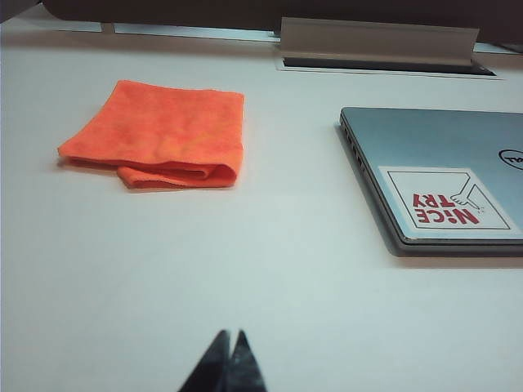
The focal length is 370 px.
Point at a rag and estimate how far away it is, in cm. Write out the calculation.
Location: (164, 143)
Opposite edges: (80, 129), (243, 146)
Apparent size = sqrt((243 - 80)^2 + (146 - 129)^2) = 164 px
Actual size ≈ 16.5 cm
Distance = focal length * actual size / apparent size = 370 * 16.5 / 164 = 37.2 cm
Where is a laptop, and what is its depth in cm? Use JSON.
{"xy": [441, 180], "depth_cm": 33.8}
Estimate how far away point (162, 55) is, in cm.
62.1
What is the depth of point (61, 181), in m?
0.333
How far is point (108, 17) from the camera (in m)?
0.682
